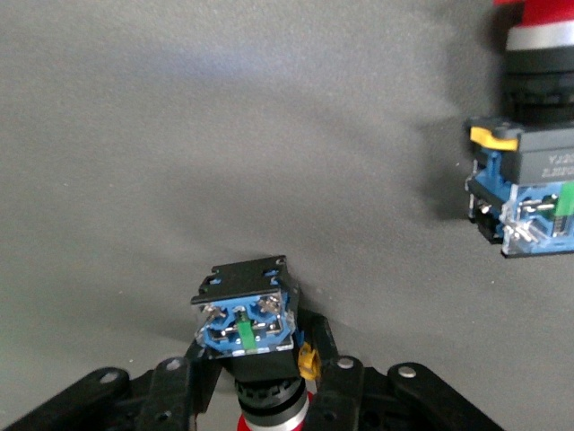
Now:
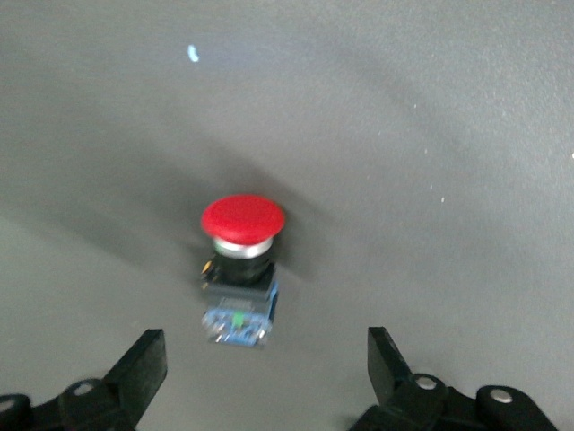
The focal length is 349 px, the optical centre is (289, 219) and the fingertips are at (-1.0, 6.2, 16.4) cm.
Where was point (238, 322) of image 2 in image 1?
[564, 210]
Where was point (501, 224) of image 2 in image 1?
out of view
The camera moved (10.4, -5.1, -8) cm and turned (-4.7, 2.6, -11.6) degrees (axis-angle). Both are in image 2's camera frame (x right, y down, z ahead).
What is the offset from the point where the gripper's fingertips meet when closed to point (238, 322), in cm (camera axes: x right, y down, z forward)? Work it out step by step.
Same point in image 1: (564, 210)
Lens distortion: small
Corrected for the turn = (564, 210) rotated by (4.7, -2.6, 11.6) degrees = (538, 234)
Shift in x = 538 - 238 = 300 px
Pixels from centre = 538 - 289 = 249 px
Depth = (focal length * move right - pixels from centre * move ahead) / shift = (349 * 10.4 - 249 * (-8)) / 300 = (3629.6 - (-1992)) / 300 = 5621.6 / 300 = 18.7 cm
Right of the camera = (x - centre x) * depth / focal length = (238 - 289) * 18.7 / 349 = -2.7 cm
Down from the camera = (y - centre y) * depth / focal length = (322 - 219) * 18.7 / 349 = 5.5 cm
Offset = (right, down, depth) - fingertips = (-2.7, 5.5, 18.7) - (-1.0, 6.2, 16.4) = (-1.7, -0.7, 2.3) cm
Would closing now pinch that exact spot? no
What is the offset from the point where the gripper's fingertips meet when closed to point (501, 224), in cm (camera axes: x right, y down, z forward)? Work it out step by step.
Same point in image 1: out of view, so can't triangulate
Depth by eye ~ 17.7 cm
Right of the camera ~ 10.9 cm
Down from the camera ~ 0.2 cm
Offset = (right, down, depth) - fingertips = (10.9, 0.2, 17.7) - (-1.0, 6.2, 16.4) = (11.9, -6.0, 1.3) cm
Would closing now pinch that exact spot? no
